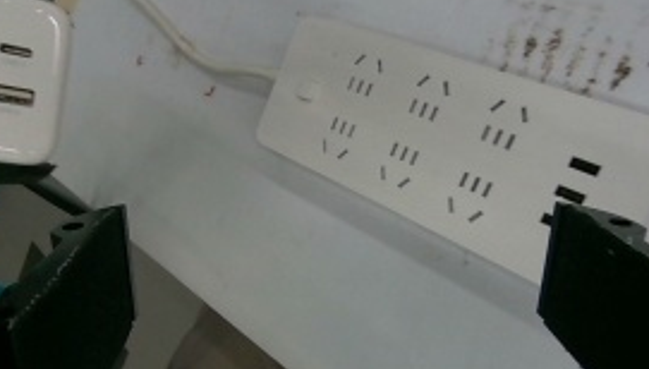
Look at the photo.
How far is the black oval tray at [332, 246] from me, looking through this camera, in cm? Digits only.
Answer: No black oval tray in this image.
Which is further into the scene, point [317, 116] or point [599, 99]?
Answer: point [317, 116]
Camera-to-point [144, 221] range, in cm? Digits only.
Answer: 43.3
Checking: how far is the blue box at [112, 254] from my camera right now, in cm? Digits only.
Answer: Not in this picture.
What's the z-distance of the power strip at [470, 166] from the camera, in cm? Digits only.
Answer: 26.8
